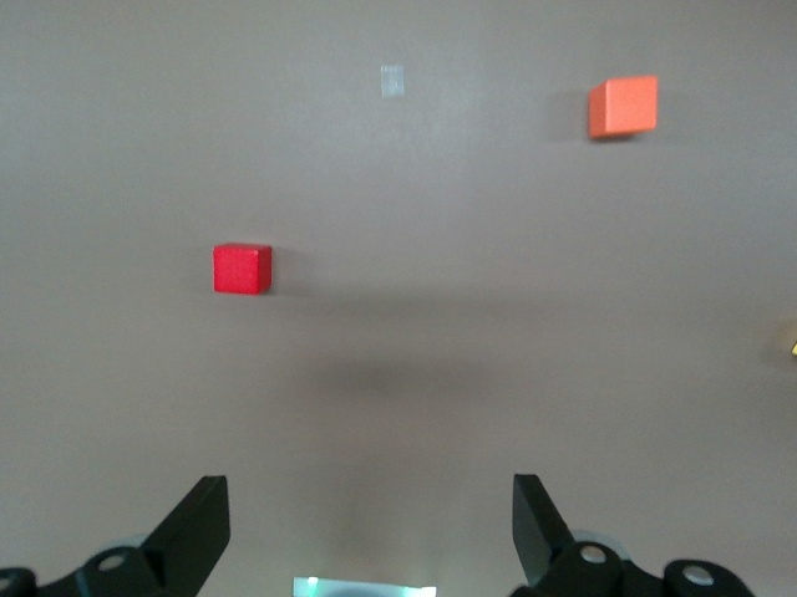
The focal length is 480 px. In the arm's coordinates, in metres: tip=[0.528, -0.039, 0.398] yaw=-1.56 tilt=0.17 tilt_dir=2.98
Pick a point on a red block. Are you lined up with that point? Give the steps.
Red block: at (242, 266)
Where the gripper would land: (403, 269)
Error right in the picture ≈ -0.167 m
Error up in the picture ≈ 0.015 m
Picture right, in the arm's axes = (cos(yaw), sin(yaw)) = (cos(-1.56), sin(-1.56)) = (0.011, -1.000)
Picture up, in the arm's axes = (-sin(yaw), cos(yaw)) = (1.000, 0.011)
Move = error right × picture right + error up × picture up = -0.167 × (0.011, -1.000) + 0.015 × (1.000, 0.011) = (0.013, 0.167) m
Target = tip + move = (0.528, -0.039) + (0.013, 0.167) = (0.541, 0.128) m
Distance to move = √(0.013² + 0.167²) = 0.168 m
Lined up (within 0.02 m)? 0.168 ≥ 0.02, so no
